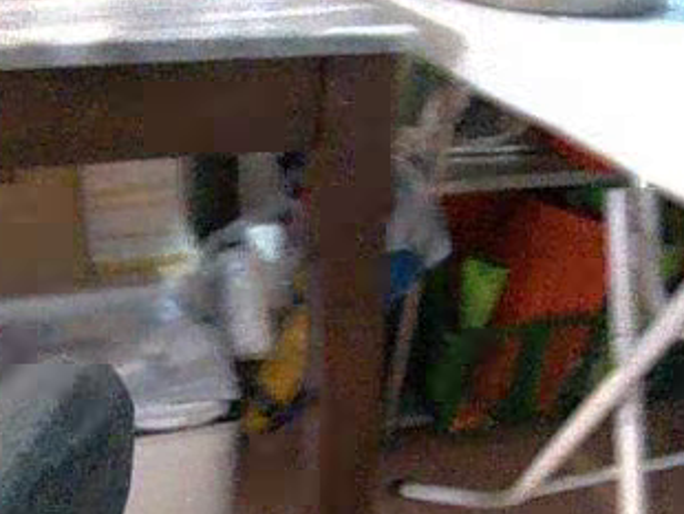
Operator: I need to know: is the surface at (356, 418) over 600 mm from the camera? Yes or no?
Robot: yes
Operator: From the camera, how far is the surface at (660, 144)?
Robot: Estimated at 530 mm.
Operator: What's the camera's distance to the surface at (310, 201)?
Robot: About 800 mm from the camera.
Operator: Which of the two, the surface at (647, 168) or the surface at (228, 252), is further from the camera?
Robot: The surface at (228, 252) is further away.
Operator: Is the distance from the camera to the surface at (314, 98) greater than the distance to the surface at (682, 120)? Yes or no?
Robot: yes
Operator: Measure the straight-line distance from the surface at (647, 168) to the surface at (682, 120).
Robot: approx 41 mm
